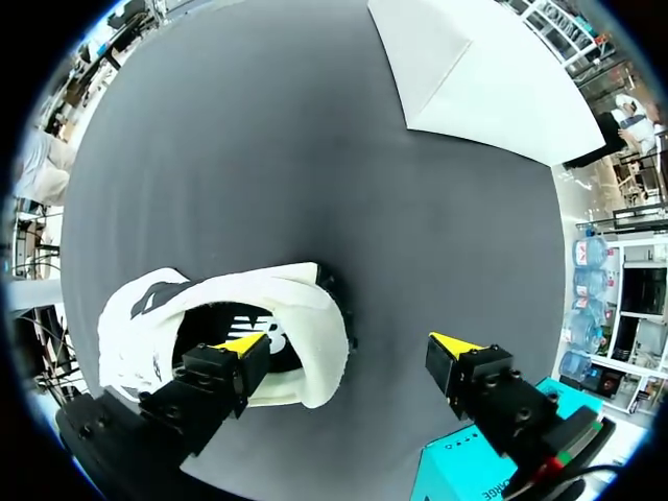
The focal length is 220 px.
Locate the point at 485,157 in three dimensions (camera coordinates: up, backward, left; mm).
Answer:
(128, -221, -175)

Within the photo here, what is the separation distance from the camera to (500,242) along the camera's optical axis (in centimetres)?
22.0

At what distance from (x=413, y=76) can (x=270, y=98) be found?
0.157 metres

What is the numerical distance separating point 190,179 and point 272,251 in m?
0.126

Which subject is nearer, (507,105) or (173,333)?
(173,333)

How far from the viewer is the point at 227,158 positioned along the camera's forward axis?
18.2 centimetres

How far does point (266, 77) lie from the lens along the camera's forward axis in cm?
18.8

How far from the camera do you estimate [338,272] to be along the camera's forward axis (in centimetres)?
19.4

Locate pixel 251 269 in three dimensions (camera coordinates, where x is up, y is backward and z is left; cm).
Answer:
(-1.2, -18.3, 8.9)

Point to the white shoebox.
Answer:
(470, 73)

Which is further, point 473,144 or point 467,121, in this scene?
point 473,144

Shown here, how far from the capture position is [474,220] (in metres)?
0.215

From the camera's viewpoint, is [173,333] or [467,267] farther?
[467,267]

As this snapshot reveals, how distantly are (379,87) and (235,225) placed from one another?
0.746ft

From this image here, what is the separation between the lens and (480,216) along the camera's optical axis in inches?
8.52

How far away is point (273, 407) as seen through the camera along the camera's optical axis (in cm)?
18.0

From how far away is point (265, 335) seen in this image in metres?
0.105

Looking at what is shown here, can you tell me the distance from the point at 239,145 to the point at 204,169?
0.148 feet
